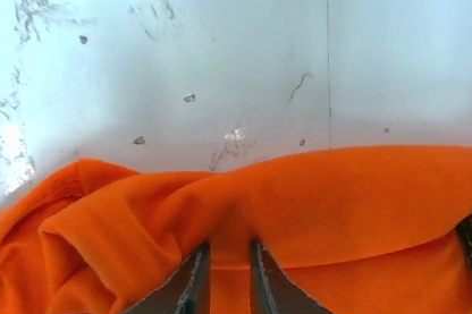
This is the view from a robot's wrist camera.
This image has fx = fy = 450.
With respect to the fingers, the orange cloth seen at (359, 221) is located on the right.
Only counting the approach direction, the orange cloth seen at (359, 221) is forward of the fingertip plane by 9 mm.
